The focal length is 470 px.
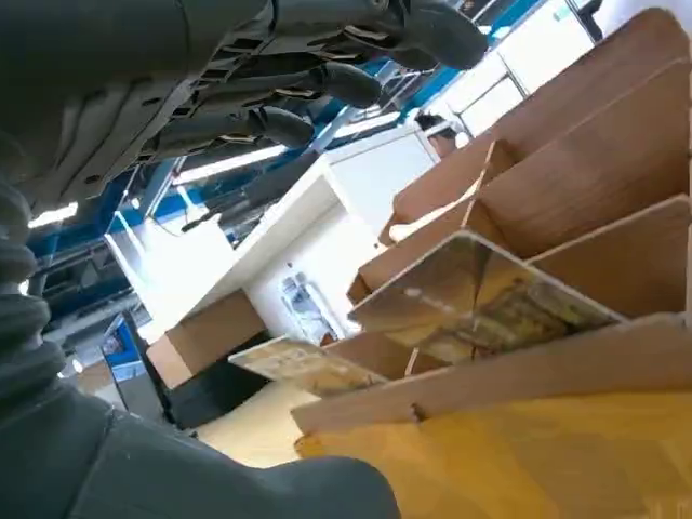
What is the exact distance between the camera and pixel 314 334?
0.87 meters

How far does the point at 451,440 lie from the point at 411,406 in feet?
0.06

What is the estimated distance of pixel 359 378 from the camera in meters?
0.17

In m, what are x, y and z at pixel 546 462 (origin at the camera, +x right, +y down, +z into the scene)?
(0.055, 0.055, 0.125)

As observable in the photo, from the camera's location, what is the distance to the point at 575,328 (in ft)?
0.35

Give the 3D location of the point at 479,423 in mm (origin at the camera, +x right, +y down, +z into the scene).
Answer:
(40, 49, 138)

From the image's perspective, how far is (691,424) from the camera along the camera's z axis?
3.66 inches

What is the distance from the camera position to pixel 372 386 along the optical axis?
170 millimetres

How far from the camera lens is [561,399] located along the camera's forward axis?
4.51 inches

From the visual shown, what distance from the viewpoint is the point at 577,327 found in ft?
0.35

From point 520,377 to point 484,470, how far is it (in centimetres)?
4.3

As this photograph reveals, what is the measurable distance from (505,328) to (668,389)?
0.117 feet

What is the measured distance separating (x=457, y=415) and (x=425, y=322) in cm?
4.2

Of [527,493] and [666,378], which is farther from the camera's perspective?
[527,493]

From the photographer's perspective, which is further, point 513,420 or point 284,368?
point 284,368

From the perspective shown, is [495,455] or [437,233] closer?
[495,455]

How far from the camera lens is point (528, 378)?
4.69 inches

